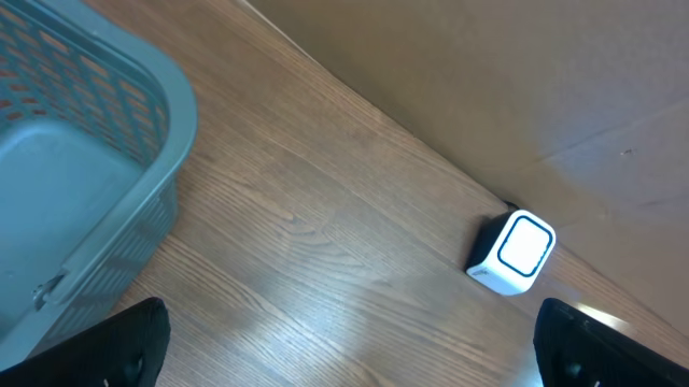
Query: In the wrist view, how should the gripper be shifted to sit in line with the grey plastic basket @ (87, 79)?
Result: Left 0.233 m, up 0.029 m
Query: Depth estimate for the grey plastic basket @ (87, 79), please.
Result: 0.310 m
